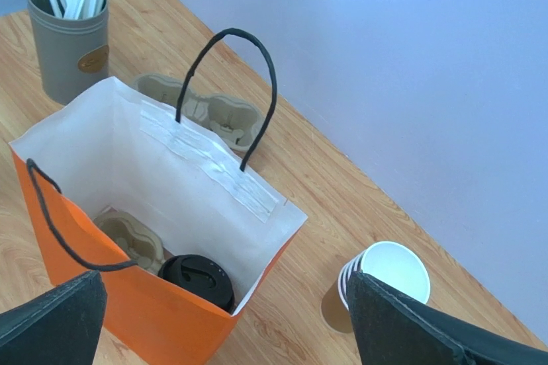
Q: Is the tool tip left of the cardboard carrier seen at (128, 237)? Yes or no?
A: no
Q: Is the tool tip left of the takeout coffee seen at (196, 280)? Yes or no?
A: no
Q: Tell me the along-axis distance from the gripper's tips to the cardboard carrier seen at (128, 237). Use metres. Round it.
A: The approach depth from the fingertips to the cardboard carrier seen at (128, 237) is about 0.26 m.
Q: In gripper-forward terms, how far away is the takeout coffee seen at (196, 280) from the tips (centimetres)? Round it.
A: The gripper's remaining advance to be level with the takeout coffee seen at (196, 280) is 17 cm.
